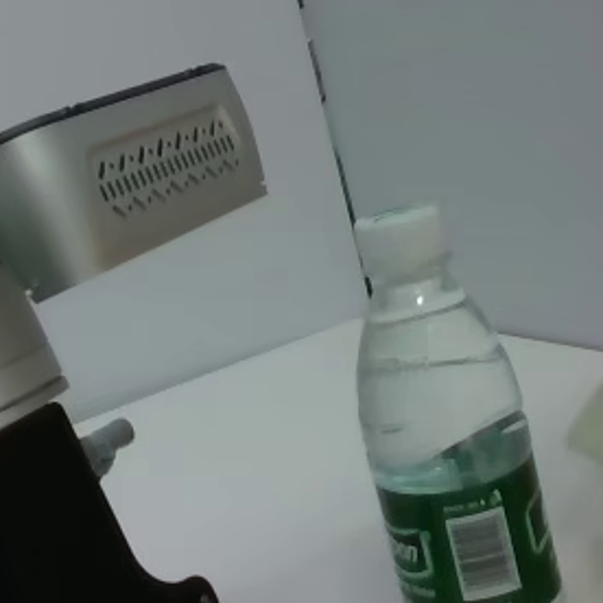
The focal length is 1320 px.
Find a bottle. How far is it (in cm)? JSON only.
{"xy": [444, 427], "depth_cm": 46.5}
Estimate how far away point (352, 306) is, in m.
1.072
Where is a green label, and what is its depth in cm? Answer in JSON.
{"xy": [475, 549], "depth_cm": 46.8}
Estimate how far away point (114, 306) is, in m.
0.989
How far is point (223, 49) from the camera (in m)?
1.007
